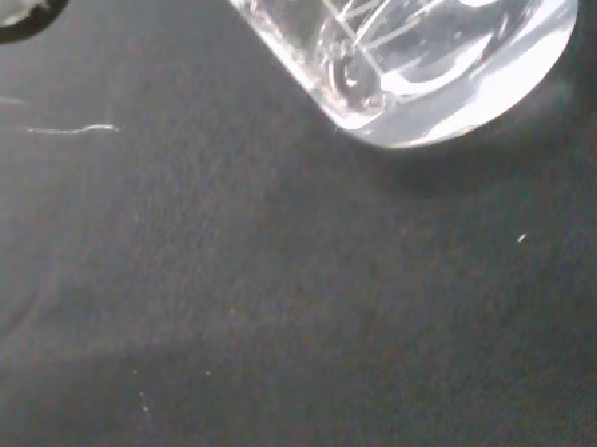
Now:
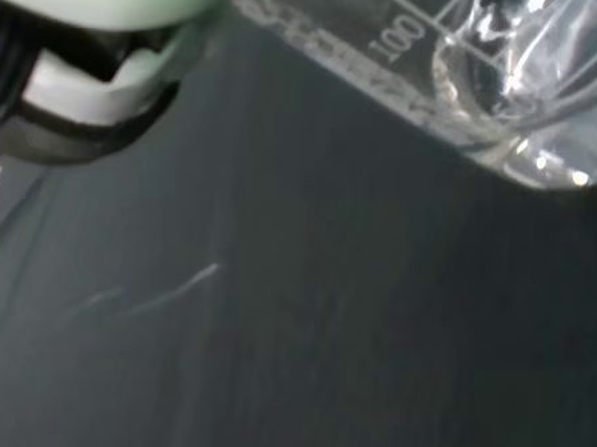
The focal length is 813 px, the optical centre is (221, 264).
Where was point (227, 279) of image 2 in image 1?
[119, 141]
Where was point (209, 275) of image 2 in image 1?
[102, 130]
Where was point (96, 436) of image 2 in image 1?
out of view
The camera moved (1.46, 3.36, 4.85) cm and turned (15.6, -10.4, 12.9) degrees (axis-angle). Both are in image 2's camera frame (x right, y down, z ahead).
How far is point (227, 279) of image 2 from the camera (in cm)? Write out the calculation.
Match in image 1: (119, 141)
Lens distortion: small
Without the rotation = (119, 141) rotated by (-15.6, 10.4, -12.9) degrees = (267, 372)
Shift in y = 372 − 279 = 93 px
Pixels from centre = 372 − 264 = 108 px
Depth = (focal length × move down − pixels from centre × move ahead) / shift = (813 × 3.36 − 108 × 4.85) / 93 = (2731.68 − 523.8) / 93 = 2207.88 / 93 = 23.7 cm
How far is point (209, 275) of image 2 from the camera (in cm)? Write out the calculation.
Match in image 1: (102, 130)
Lens distortion: small
Without the rotation = (102, 130) rotated by (-15.6, 10.4, -12.9) degrees = (249, 365)
Shift in y = 365 − 275 = 90 px
Pixels from centre = 365 − 264 = 101 px
Depth = (focal length × move down − pixels from centre × move ahead) / shift = (813 × 3.36 − 101 × 4.85) / 90 = (2731.68 − 489.85) / 90 = 2241.83 / 90 = 24.9 cm
